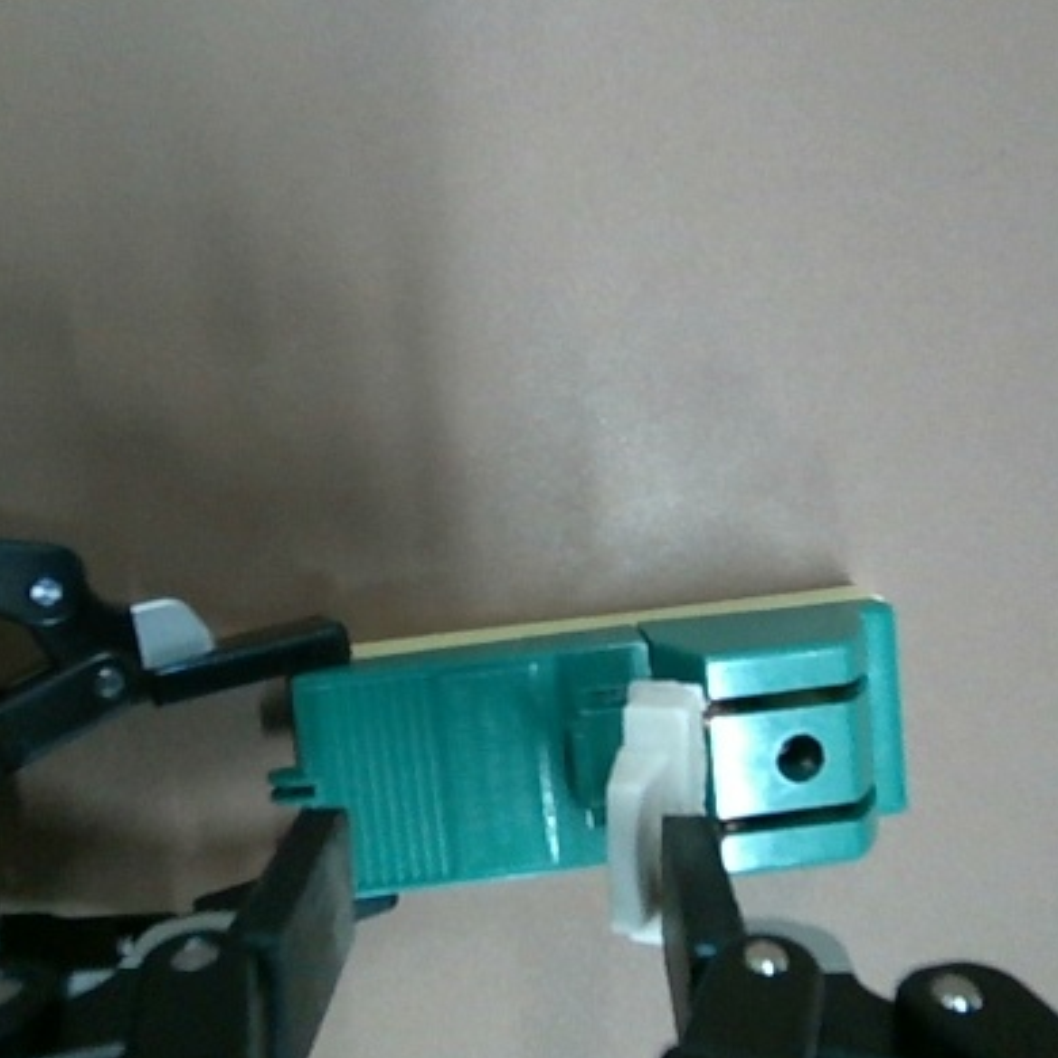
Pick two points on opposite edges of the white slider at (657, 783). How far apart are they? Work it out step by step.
Actual size ≈ 4.4 cm
Opposite edges: (637, 943), (670, 682)
Apparent size = sqrt((670 - 637)^2 + (943 - 682)^2) = 263 px
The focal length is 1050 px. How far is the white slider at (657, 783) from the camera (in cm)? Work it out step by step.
Depth = focal length * actual size / apparent size = 1050 * 4.4 / 263 = 17.6 cm
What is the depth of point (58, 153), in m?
0.211
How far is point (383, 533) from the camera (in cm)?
22.2
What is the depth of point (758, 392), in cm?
22.9
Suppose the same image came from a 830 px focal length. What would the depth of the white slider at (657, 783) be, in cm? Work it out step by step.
Depth = focal length * actual size / apparent size = 830 * 4.4 / 263 = 13.9 cm
